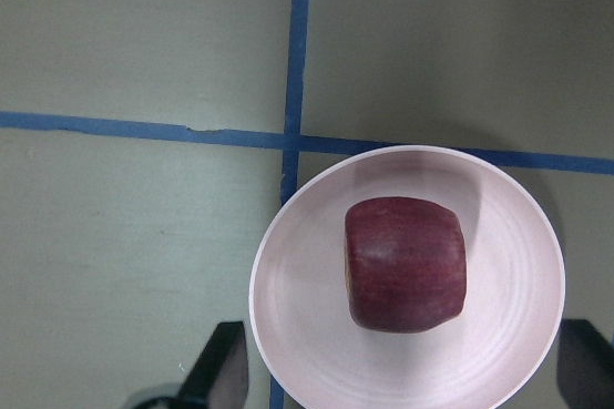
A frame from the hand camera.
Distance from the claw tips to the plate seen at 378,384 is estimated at 22.1 cm.
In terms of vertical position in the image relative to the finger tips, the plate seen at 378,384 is further down.
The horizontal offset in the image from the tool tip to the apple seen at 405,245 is 0.7 cm to the right.
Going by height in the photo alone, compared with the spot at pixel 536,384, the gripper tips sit higher.
